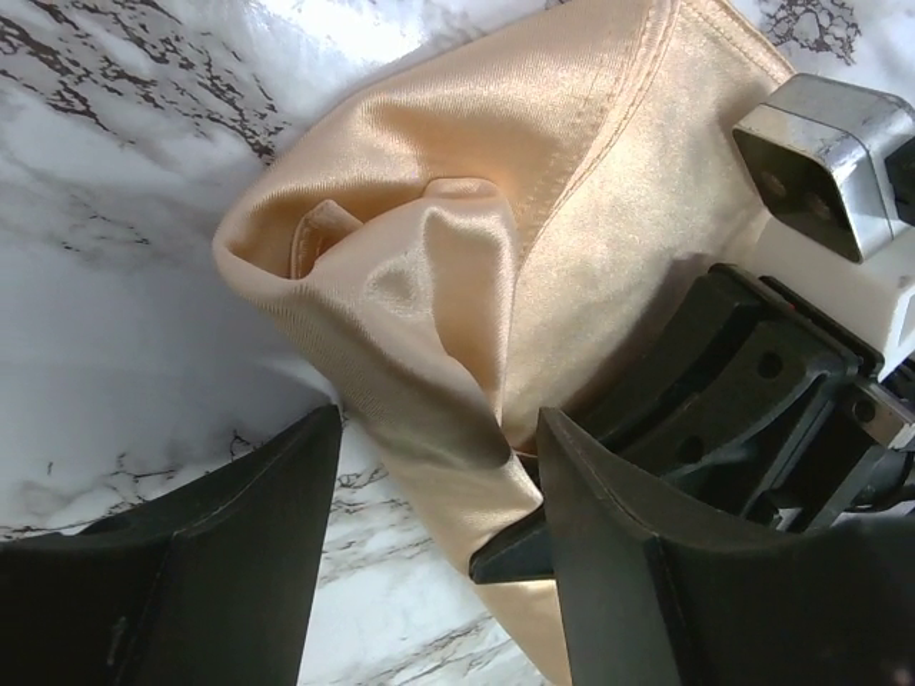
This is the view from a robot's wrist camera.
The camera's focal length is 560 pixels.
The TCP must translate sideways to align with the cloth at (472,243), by 1 centimeter right.
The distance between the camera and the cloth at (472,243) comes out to 13 centimeters.
